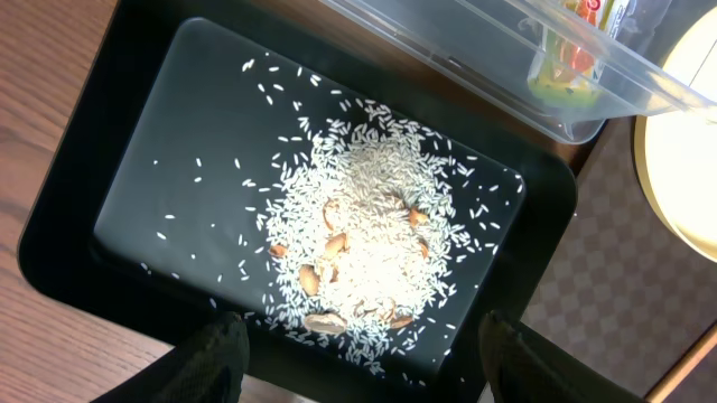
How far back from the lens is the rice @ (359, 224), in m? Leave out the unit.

0.237

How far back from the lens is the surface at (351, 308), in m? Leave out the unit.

0.242

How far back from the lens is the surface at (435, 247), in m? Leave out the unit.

0.244

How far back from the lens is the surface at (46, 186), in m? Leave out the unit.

0.187

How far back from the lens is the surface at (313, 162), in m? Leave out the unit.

0.233

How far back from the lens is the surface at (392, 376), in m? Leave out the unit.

0.252

